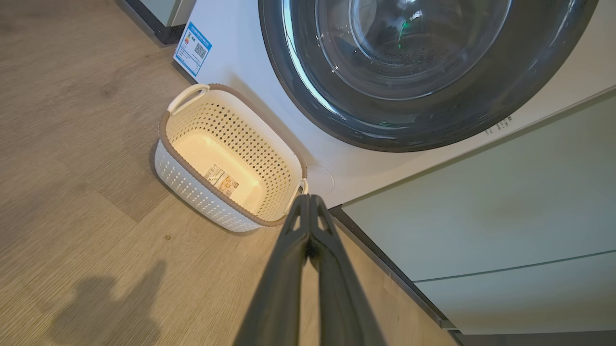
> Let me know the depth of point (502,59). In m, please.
0.359 m
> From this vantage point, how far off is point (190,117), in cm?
51.4 cm
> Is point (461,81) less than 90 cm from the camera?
Yep
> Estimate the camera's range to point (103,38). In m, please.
0.533 m
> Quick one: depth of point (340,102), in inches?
19.1 in
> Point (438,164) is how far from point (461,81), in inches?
7.7 in
